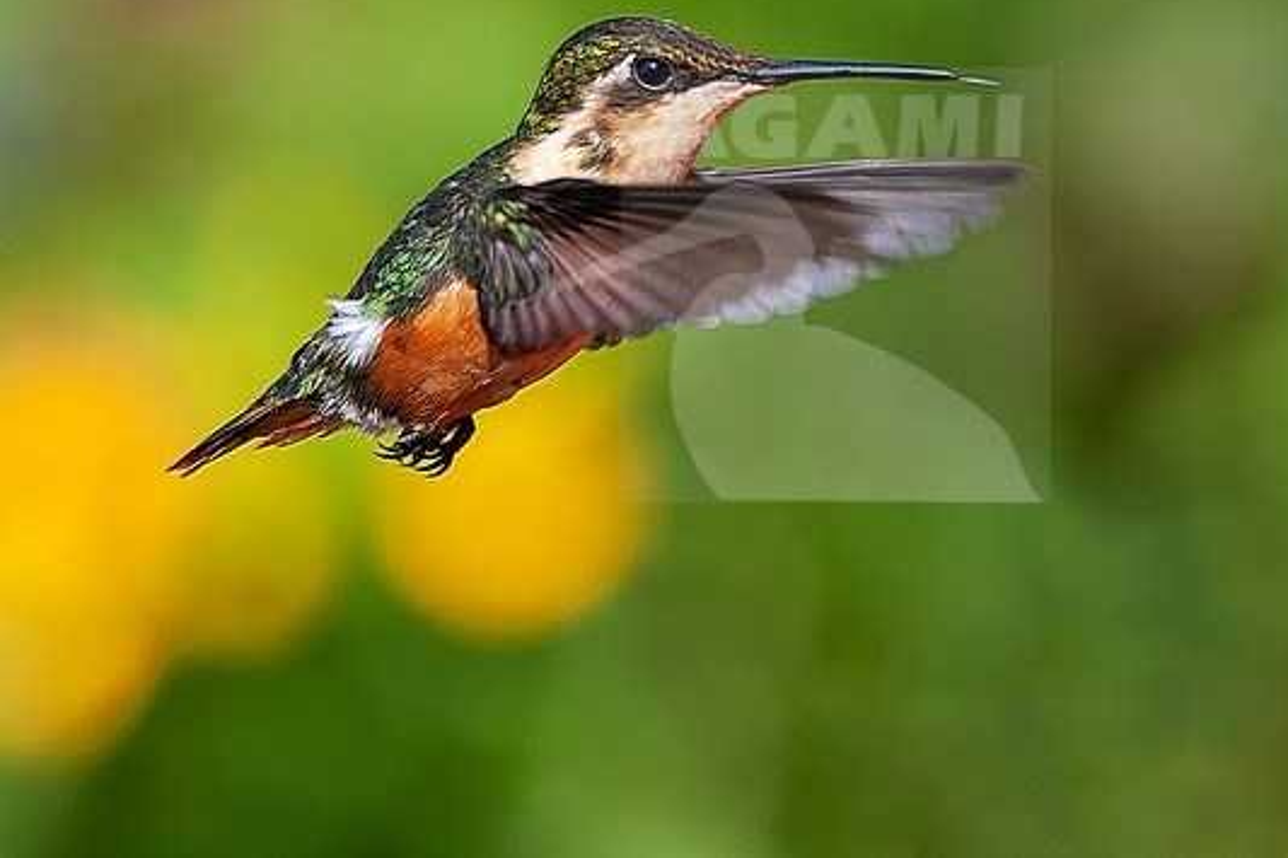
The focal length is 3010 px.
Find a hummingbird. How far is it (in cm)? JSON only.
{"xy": [605, 242], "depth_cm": 23.0}
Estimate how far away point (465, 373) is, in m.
0.25
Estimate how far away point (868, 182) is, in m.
0.25
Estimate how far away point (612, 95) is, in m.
0.25
